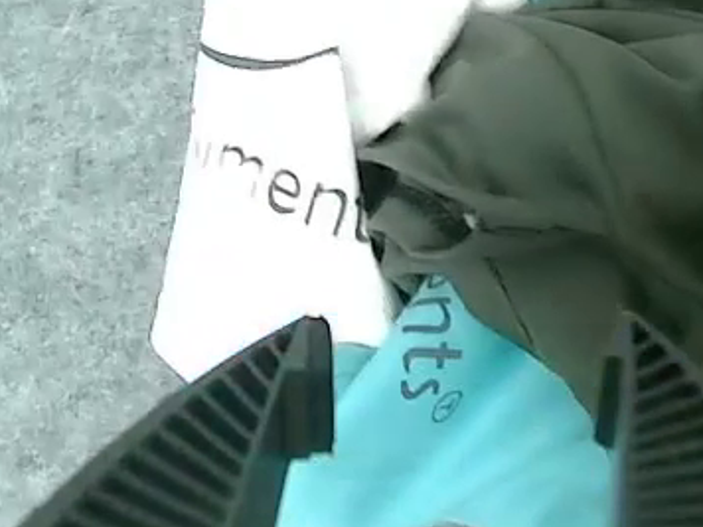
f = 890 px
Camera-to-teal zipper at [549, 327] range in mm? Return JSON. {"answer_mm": null}
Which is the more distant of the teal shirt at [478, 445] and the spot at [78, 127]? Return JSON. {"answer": "spot at [78, 127]"}
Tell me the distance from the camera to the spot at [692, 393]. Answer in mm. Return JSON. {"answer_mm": 108}
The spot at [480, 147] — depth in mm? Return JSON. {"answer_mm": 239}
